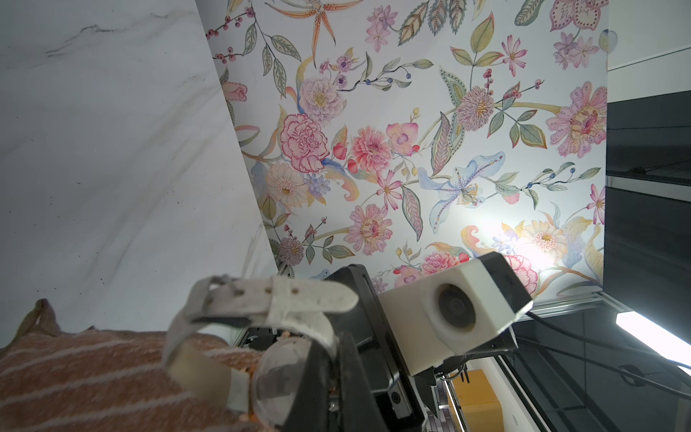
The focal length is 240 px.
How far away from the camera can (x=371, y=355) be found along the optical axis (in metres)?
0.137

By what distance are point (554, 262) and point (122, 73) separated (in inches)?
41.55

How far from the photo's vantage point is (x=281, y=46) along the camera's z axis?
2.050 feet

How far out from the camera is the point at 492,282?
114 mm

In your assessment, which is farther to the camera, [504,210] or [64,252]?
[504,210]

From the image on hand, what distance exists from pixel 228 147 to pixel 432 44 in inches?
21.73

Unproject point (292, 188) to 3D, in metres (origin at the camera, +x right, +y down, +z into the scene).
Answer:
(-0.145, -0.062, 0.709)

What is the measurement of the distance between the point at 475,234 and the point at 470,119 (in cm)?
30.4

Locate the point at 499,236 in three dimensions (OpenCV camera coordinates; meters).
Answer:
(0.460, 0.070, 0.707)

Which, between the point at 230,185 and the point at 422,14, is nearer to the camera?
the point at 230,185

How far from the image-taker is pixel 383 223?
2.360ft

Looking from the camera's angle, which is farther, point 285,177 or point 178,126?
point 285,177

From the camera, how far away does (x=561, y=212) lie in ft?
2.228

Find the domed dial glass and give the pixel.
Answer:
(280,369)

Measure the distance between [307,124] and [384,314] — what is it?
1.942ft

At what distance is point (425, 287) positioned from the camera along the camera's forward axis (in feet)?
0.408

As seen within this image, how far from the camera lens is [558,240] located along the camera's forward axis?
0.699 metres

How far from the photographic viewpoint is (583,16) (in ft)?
1.876
